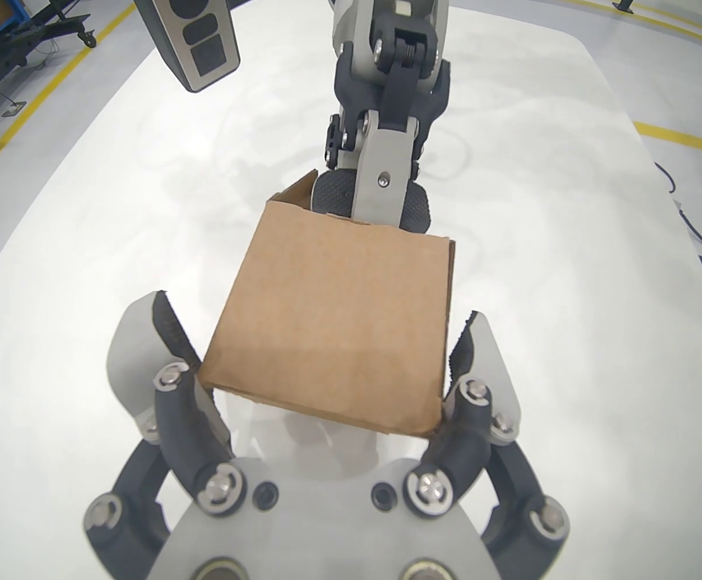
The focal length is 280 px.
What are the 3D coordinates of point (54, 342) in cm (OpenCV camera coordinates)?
(-19.6, 3.4, 15.7)

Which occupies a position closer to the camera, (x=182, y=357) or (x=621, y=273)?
(x=182, y=357)

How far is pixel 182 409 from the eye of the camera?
6.6 centimetres

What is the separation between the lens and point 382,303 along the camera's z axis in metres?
0.103

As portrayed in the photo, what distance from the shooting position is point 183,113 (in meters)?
0.263

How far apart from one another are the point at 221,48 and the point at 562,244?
266 mm

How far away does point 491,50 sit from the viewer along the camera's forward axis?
0.365m

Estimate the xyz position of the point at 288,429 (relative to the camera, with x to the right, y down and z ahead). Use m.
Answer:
(-0.035, 0.079, 0.151)

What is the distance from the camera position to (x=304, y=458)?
0.475 ft

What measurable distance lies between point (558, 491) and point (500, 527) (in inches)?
4.96

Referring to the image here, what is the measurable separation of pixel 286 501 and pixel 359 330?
0.055 metres

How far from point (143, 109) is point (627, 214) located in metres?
0.479

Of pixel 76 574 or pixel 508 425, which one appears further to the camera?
pixel 76 574

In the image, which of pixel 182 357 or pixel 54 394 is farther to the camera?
pixel 54 394

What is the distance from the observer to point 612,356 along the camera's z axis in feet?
0.623

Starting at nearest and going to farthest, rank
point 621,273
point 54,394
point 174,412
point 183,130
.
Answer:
point 174,412 < point 54,394 < point 621,273 < point 183,130

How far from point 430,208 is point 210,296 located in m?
0.184

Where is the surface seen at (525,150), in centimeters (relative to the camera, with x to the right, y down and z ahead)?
(17.0, -13.6, 27.8)

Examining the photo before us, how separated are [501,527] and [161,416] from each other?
3.55 inches

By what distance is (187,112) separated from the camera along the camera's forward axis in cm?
26.5

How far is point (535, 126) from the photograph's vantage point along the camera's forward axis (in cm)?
29.8

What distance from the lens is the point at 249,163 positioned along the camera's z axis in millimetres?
239

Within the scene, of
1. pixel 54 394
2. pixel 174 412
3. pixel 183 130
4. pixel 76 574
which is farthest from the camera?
pixel 183 130
